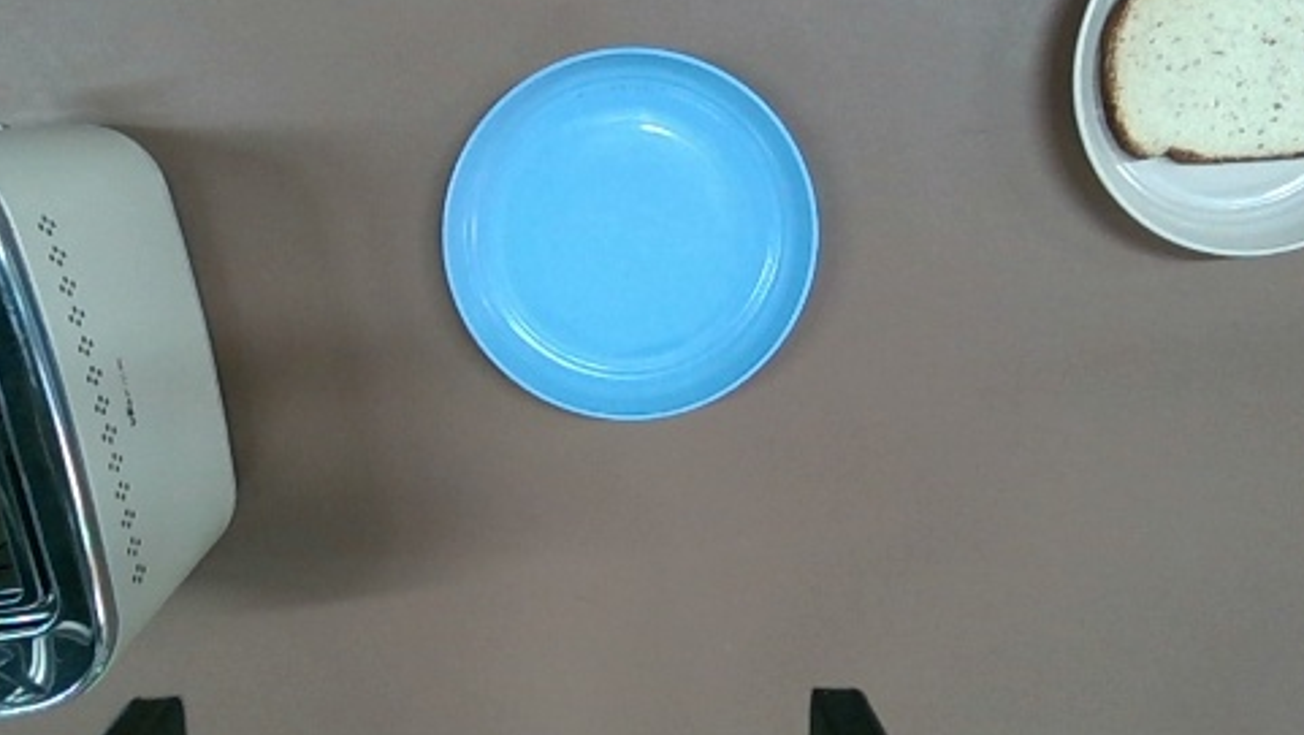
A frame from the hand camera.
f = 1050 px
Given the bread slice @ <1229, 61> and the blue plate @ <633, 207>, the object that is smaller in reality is the bread slice.
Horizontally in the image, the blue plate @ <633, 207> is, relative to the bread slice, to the left.
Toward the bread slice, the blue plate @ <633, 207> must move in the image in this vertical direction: up.
